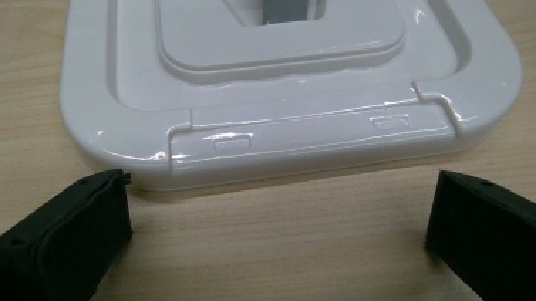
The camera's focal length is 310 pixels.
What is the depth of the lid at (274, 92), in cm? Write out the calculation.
True size: about 16.4 cm
Opposite edges: (60, 92), (518, 92)
Size in pixels = 518 - 60 = 458 px
Depth = focal length * true size / size in pixels = 310 * 16.4 / 458 = 11.1 cm
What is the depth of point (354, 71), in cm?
12.0
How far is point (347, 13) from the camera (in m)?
0.13
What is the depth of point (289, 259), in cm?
9.7
